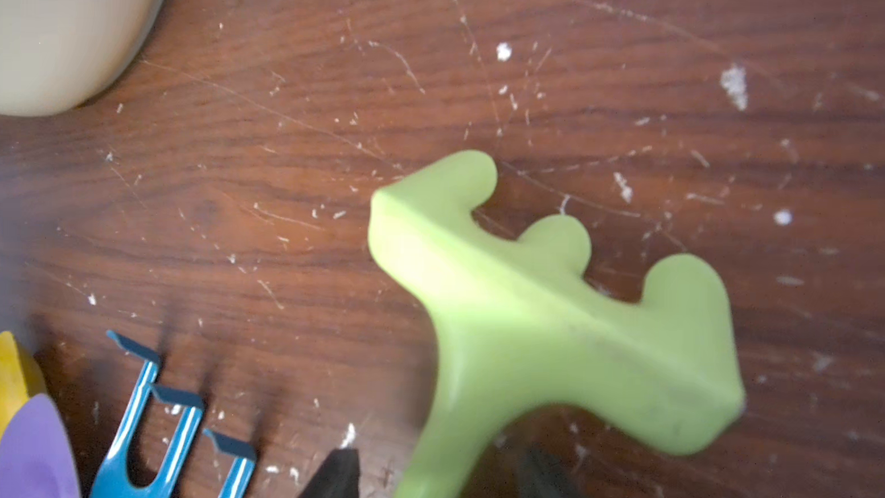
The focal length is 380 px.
The yellow scoop located at 11,378: move left or right to align with the gripper? Right
Hey, can you tell me whether the gripper is to the left of the purple trowel located at 33,478? (yes/no) No
Picture the gripper moving 0.11 meters forward the way it points: would its fingertips end up short of the yellow scoop located at 11,378? (yes/no) No
